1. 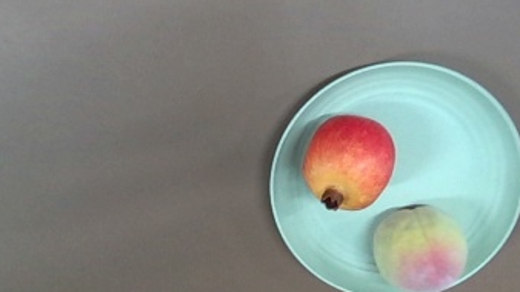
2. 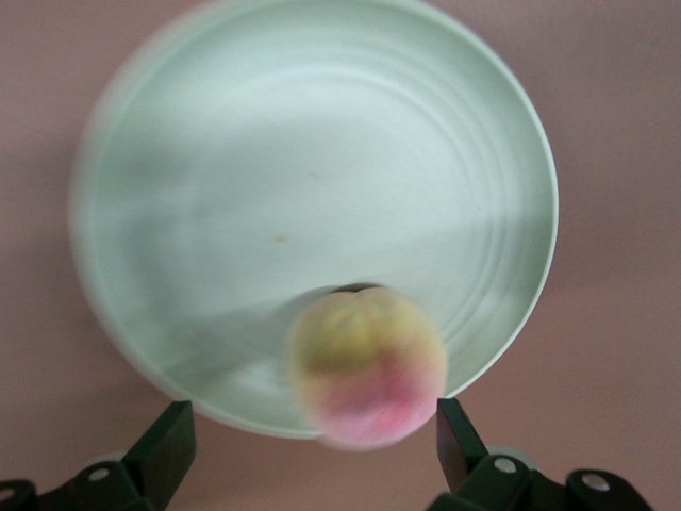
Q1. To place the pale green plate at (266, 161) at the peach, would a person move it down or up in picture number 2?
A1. down

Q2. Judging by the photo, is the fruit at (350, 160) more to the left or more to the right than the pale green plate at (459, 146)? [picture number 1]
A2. left

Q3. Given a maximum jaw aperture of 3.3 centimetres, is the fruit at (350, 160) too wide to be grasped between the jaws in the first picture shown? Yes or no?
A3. yes

